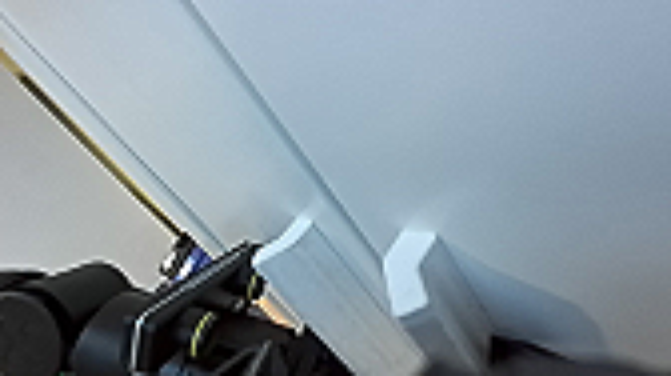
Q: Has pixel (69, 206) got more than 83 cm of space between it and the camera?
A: Yes.
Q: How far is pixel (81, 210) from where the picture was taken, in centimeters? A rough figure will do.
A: Approximately 175 cm.
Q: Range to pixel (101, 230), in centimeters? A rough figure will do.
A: Approximately 179 cm.
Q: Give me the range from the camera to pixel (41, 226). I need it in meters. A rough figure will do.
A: Approximately 1.67 m.
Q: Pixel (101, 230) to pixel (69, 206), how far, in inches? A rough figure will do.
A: Approximately 7 in.
